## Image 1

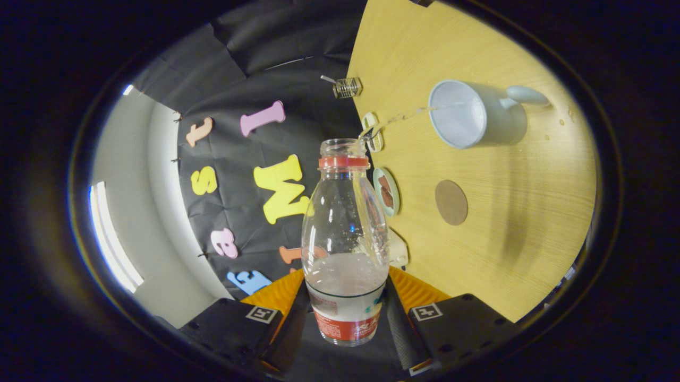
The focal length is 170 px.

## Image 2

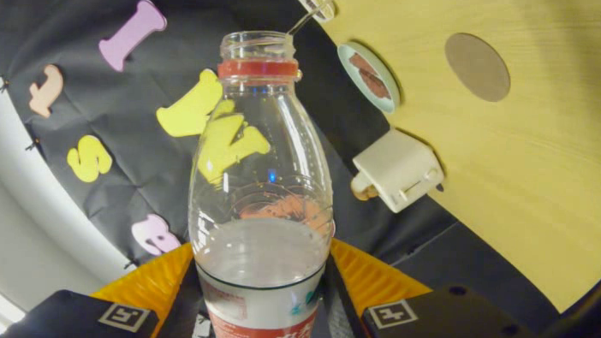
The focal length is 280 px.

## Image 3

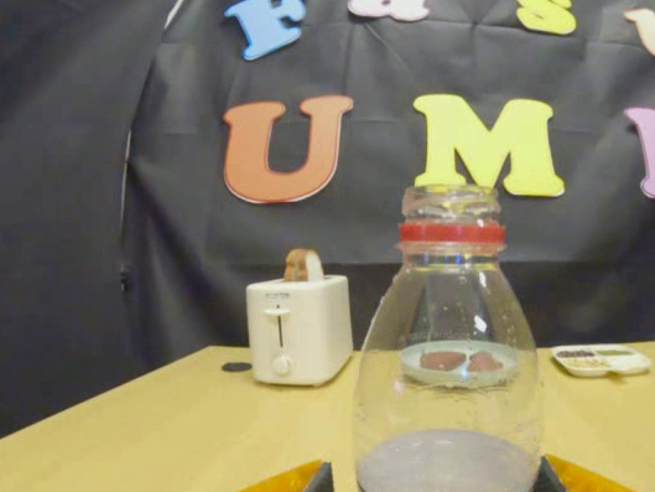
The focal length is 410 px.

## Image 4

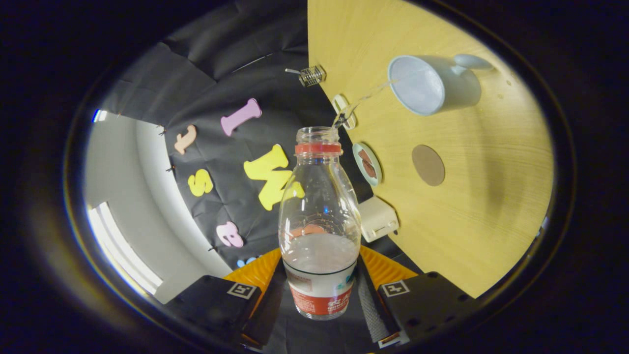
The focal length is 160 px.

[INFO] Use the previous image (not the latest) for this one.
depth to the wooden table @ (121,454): 314 millimeters
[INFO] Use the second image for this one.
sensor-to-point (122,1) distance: 657 millimeters
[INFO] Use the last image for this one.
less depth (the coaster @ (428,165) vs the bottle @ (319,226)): The bottle
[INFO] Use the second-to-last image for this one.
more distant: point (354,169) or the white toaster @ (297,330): Point (354,169)
